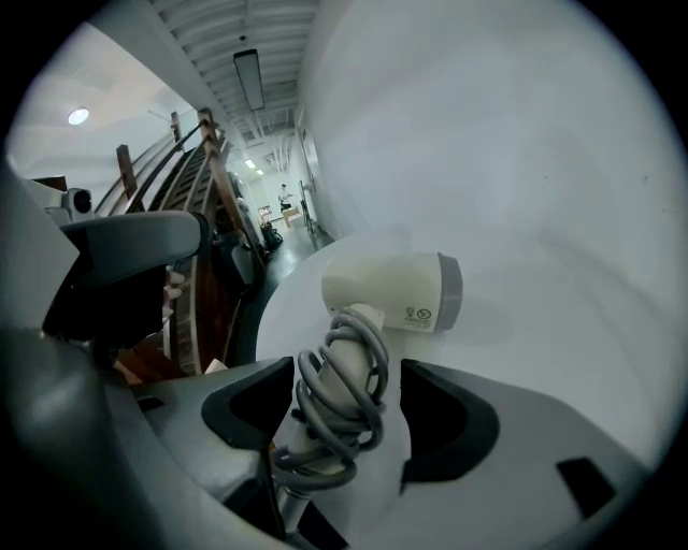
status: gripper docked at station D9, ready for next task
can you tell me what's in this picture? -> a gripper's view of a cream hair dryer with a grey coiled cord on a white surface, with a white wall on the right and a long corridor behind.
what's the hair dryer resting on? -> it's lying on a round white surface.
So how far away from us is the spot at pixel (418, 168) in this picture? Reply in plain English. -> Relative to the camera, the spot at pixel (418, 168) sits at a depth of 0.61 metres.
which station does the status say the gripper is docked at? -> the gripper is docked at station D9.
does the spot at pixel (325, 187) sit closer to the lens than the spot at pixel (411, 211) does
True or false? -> False.
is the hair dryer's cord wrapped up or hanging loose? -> wrapped around the handle
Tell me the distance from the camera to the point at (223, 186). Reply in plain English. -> Seen from the camera, the point at (223, 186) lies at a depth of 1.77 metres.
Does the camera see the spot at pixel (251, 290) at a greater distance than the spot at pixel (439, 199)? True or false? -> True.
